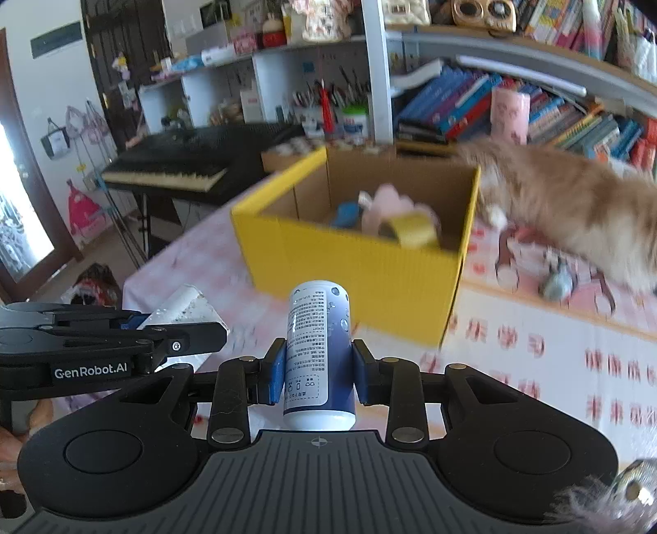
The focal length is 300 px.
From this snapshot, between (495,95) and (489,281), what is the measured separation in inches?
16.28

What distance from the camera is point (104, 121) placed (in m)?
1.782

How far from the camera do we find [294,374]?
0.116 meters

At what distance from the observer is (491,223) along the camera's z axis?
0.424 metres

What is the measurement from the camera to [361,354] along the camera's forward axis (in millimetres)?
110

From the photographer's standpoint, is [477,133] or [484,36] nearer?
[484,36]

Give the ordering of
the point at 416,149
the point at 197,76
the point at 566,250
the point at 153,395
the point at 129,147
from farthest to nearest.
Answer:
1. the point at 129,147
2. the point at 197,76
3. the point at 416,149
4. the point at 566,250
5. the point at 153,395

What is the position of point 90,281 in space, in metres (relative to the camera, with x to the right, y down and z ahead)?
(-0.913, 0.036, 0.992)

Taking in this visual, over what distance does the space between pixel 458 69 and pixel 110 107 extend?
2.409 meters

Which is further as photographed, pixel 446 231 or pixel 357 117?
pixel 357 117

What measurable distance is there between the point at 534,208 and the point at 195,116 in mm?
1174

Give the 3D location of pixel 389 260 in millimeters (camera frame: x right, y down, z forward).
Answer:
(59, -10, 245)

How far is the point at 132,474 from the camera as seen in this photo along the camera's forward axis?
0.040 metres

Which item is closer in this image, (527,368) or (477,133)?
(527,368)

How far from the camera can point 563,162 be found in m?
0.379

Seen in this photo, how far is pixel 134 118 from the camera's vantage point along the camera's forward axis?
163.1cm

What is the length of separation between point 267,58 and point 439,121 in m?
0.554

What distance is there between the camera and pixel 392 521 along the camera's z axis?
1.38 inches

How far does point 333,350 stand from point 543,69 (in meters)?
0.806

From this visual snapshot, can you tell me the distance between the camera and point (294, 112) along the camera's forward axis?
0.911 metres

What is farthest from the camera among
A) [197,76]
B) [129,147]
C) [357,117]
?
[129,147]

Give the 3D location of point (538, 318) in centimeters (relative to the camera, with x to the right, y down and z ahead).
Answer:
(26.0, 5.4, 28.8)

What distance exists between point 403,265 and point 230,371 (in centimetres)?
18.6
